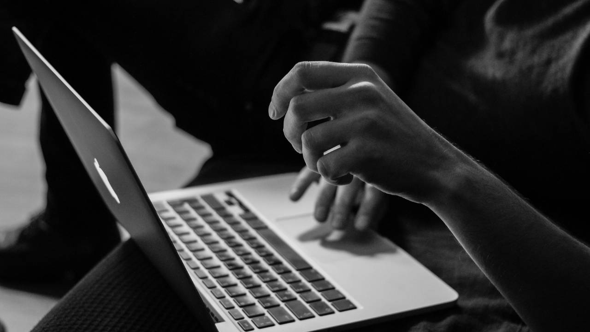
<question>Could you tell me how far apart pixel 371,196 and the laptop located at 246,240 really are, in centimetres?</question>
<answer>11.9 cm</answer>
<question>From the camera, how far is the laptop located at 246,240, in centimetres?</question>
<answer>77.4 cm</answer>
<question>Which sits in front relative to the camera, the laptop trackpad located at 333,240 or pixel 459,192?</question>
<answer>pixel 459,192</answer>
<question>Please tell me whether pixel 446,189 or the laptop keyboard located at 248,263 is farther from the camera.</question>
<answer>the laptop keyboard located at 248,263</answer>
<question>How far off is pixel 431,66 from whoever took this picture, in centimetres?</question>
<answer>91.9 cm</answer>
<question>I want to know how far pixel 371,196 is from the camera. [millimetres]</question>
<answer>817 mm</answer>
